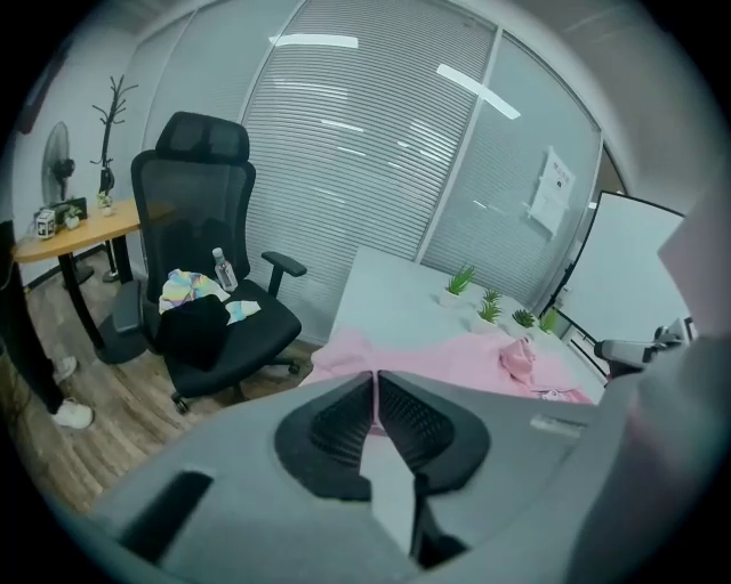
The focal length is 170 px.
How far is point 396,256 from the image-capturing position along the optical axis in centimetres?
87.3

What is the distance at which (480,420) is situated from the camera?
46 millimetres

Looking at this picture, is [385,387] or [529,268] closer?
[385,387]

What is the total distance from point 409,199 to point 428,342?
697 mm

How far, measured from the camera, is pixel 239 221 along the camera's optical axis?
638mm

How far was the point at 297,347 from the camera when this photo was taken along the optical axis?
1.053 metres

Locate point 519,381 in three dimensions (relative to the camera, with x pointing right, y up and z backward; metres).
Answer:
(0.282, -0.178, -0.245)

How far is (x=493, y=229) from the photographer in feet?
2.650

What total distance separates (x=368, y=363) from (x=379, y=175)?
2.577 ft

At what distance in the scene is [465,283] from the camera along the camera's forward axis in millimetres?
440

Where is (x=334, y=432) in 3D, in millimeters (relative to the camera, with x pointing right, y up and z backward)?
(-16, -63, -62)

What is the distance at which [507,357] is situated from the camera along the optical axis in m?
0.273

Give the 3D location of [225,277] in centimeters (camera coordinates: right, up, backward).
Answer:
(-64.9, 4.9, -63.5)

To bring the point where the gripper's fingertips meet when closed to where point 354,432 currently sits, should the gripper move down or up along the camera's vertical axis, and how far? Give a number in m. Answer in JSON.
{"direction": "down", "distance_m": 0.027}

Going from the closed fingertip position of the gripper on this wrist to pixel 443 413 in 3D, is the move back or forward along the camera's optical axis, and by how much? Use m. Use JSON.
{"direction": "back", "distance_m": 0.055}

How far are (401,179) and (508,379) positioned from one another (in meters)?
0.823

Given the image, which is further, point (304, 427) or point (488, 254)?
point (488, 254)

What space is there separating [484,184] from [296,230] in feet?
3.249

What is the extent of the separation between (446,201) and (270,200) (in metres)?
0.863

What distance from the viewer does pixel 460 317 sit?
0.433 m

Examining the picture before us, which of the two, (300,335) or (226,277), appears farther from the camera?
(300,335)

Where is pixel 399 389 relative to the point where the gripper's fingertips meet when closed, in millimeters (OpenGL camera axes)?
(8, -5, 20)

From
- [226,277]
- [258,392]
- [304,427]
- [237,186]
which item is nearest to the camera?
[304,427]

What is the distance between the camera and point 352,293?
372mm

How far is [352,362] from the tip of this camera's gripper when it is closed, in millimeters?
115

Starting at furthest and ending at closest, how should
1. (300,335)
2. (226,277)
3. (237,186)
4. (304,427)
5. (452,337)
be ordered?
(300,335) → (226,277) → (237,186) → (452,337) → (304,427)

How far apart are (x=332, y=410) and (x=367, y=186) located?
84.3cm
